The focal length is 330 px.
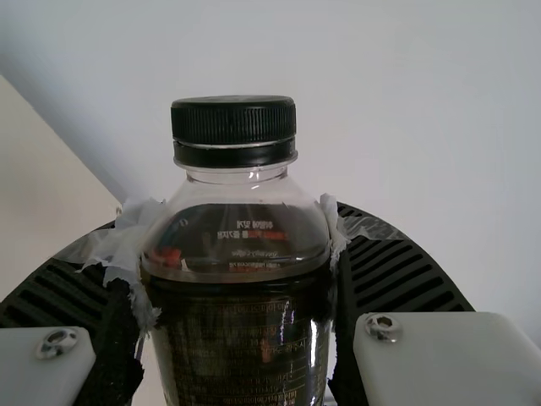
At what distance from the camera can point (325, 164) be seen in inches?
23.72

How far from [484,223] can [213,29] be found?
64.1cm

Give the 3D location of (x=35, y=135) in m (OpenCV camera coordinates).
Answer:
(-0.324, -0.085, 0.449)

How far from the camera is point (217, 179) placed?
0.324 feet

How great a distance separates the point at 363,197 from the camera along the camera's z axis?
65.0cm

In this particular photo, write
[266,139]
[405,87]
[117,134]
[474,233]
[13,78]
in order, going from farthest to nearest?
[474,233] → [117,134] → [405,87] → [13,78] → [266,139]

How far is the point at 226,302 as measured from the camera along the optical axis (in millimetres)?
85

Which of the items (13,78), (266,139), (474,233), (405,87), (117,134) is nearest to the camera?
(266,139)

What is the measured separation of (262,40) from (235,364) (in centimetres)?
46.1

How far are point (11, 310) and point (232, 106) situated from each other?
7.2 cm

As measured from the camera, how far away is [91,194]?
0.552 meters

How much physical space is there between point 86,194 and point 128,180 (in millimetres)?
139

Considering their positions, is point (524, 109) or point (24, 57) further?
point (524, 109)

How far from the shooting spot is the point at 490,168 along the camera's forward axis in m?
0.609

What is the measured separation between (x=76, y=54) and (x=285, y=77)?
12.00 inches

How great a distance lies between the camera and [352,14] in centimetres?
44.7

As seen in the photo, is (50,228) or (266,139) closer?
(266,139)

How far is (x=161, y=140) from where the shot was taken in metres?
0.601

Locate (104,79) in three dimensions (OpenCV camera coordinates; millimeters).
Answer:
(-256, -182, 503)

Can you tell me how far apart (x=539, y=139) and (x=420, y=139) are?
0.225 metres

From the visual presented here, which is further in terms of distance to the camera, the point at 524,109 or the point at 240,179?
the point at 524,109

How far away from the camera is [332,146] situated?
57.4 cm

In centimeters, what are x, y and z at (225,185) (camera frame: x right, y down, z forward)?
(-1.4, -0.4, 9.9)
